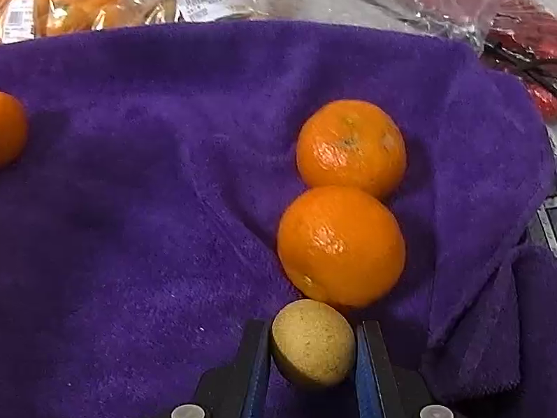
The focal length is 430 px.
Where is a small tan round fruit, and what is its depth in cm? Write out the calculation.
Position in the image: (312, 342)
Edge pixels: (313, 300), (313, 388)
Size in pixels = 388 − 300 = 88 px
Real size ≈ 2.3 cm
Depth = focal length × real size ÷ size in pixels = 430 × 2.3 ÷ 88 = 11.2 cm
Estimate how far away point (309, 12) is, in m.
0.222
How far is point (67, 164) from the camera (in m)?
0.181
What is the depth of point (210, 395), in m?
0.084
